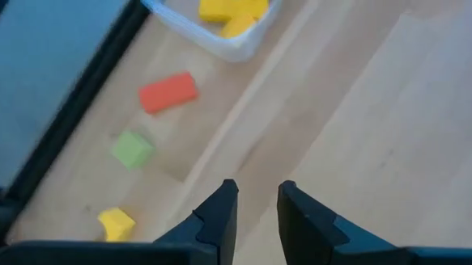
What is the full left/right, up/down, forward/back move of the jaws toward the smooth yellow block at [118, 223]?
Left by 13.7 cm / down by 12.2 cm / forward by 14.6 cm.

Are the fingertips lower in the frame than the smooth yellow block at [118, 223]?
No.

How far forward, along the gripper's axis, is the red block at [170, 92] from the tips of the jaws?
20.2 cm.

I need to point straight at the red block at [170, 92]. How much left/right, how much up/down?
Left by 8.1 cm / up by 1.3 cm.

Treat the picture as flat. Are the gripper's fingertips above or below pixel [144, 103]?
Below.

